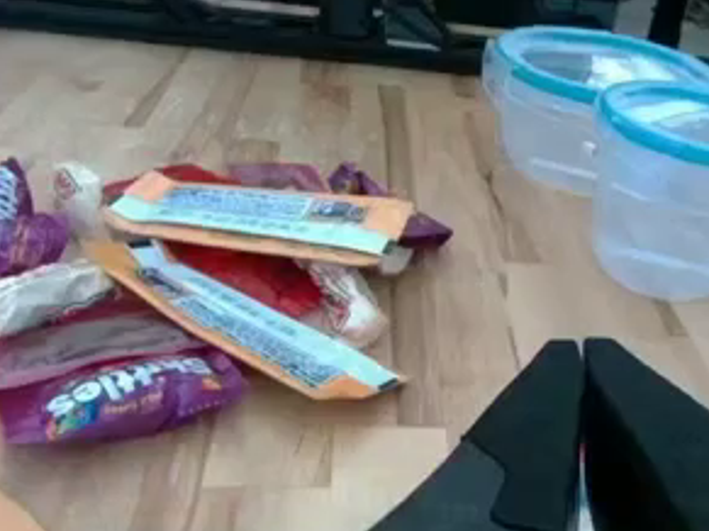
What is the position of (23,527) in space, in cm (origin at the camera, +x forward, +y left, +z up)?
(27.6, 10.3, -8.3)

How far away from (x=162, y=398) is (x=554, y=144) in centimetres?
30.7

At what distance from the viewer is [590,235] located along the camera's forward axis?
47.1 cm

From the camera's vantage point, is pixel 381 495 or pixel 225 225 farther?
pixel 225 225

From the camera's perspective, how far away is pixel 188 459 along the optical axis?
305 mm

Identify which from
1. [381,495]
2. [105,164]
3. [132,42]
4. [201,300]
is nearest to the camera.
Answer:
[381,495]

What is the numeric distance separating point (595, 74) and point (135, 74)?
0.36 m

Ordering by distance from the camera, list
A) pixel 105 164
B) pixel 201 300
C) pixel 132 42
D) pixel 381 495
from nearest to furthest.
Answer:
pixel 381 495
pixel 201 300
pixel 105 164
pixel 132 42

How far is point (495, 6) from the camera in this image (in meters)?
2.22

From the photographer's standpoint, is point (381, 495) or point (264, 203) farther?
point (264, 203)

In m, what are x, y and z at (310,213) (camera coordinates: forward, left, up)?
(0.409, 0.020, 0.027)

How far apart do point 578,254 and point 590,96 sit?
101 mm

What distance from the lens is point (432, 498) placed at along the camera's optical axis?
0.209 ft

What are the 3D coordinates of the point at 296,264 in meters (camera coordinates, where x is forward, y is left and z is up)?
(0.405, 0.027, 0.001)

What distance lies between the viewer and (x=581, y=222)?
0.48 metres

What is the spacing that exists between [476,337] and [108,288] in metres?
0.17

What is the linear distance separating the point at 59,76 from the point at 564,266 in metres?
0.41

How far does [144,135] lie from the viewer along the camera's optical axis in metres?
0.55

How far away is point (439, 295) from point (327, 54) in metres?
0.38

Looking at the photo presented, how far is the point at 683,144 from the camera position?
0.34m

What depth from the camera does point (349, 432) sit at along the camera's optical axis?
0.32 metres

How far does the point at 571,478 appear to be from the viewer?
0.07 metres
